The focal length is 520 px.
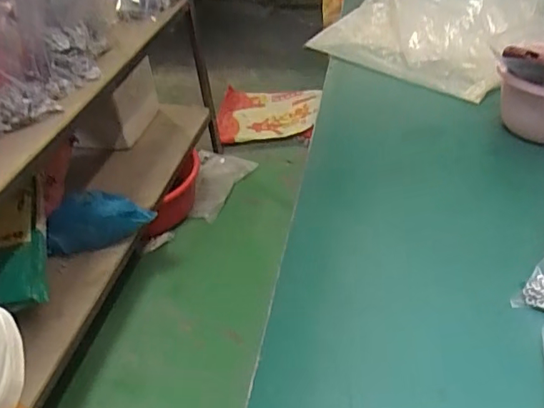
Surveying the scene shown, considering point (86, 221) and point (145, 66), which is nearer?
point (86, 221)

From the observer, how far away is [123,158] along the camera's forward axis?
67.26 inches

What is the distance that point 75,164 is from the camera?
1.709 meters

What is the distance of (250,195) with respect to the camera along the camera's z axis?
73.33 inches

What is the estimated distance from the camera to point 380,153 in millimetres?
677

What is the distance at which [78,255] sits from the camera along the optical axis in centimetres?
132.1

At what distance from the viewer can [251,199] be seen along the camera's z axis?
1832 millimetres

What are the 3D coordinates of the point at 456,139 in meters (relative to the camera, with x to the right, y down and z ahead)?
(0.239, -0.081, 0.682)

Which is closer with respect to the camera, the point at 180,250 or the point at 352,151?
the point at 352,151

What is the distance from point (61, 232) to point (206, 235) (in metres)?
0.505

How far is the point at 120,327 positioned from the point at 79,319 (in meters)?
0.242

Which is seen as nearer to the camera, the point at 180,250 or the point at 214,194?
the point at 180,250

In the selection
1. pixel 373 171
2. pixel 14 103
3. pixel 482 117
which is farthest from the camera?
pixel 14 103

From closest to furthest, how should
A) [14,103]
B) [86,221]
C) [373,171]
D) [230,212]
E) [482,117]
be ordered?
1. [373,171]
2. [482,117]
3. [14,103]
4. [86,221]
5. [230,212]

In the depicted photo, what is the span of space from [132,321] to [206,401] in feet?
1.090

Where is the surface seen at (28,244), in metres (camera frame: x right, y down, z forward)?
(-0.540, 0.093, 1.171)

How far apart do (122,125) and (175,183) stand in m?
0.247

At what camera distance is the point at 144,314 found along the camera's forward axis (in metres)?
1.450

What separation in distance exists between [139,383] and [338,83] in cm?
90.9

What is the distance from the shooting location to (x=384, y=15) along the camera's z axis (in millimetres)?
938

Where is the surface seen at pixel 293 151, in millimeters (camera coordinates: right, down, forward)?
(79, -185, 1950)

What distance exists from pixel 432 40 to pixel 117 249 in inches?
34.01

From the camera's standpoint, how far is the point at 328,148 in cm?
70.2
